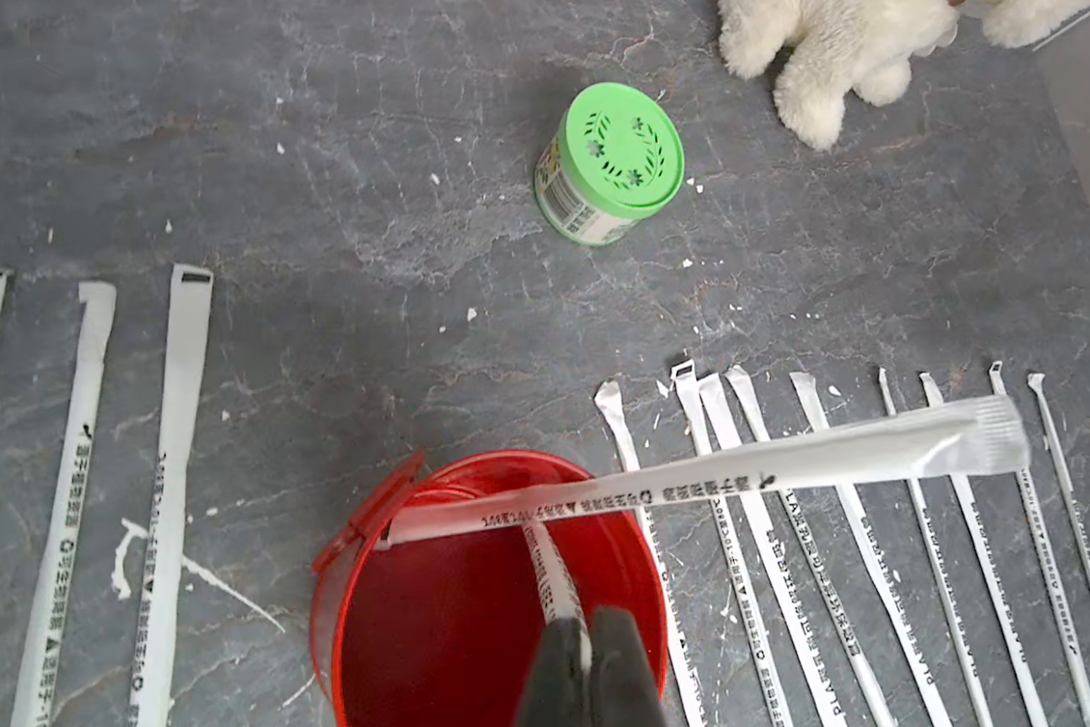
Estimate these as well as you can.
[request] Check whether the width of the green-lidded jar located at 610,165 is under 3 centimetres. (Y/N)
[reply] N.
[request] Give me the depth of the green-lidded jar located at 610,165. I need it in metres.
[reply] 0.321 metres.
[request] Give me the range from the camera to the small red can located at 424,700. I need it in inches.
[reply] 9.8 inches.
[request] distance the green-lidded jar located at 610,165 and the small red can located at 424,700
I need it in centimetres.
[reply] 22.9 centimetres.
